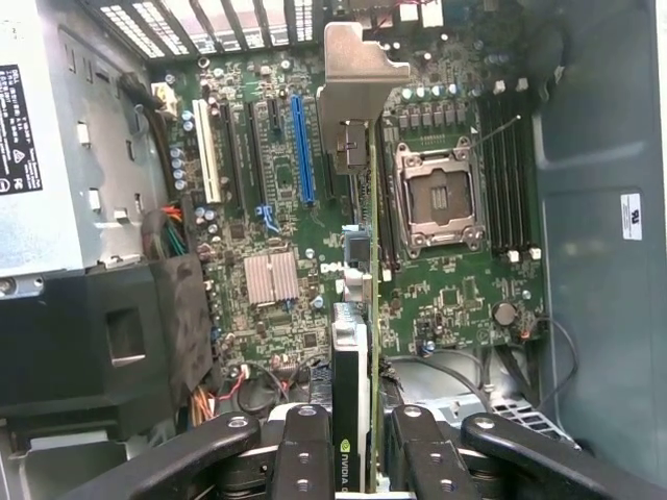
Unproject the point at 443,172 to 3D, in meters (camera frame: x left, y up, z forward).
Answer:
(-0.099, 0.073, 0.365)

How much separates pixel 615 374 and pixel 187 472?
0.32 m

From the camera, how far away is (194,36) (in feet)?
1.02

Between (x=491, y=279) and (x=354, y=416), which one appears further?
(x=491, y=279)

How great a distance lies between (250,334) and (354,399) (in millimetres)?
264

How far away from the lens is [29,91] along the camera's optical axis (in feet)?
0.69

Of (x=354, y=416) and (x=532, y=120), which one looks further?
(x=532, y=120)

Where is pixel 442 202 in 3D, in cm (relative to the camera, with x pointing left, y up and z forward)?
(-9.8, 4.7, 36.7)

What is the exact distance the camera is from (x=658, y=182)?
23.9cm

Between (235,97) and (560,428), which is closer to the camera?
(235,97)

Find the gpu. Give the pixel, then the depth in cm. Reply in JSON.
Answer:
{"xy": [353, 355], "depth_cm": 12.4}

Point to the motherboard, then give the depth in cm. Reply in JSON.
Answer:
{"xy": [448, 302], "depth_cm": 37.9}

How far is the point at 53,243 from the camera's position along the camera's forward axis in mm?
217

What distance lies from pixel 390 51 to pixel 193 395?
12.70 inches

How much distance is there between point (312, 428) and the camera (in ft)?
0.32

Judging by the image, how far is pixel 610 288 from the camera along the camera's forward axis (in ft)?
0.96

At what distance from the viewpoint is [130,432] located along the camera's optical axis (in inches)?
9.45

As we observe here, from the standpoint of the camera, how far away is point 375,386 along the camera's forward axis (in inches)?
4.97

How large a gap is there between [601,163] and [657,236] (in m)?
0.07
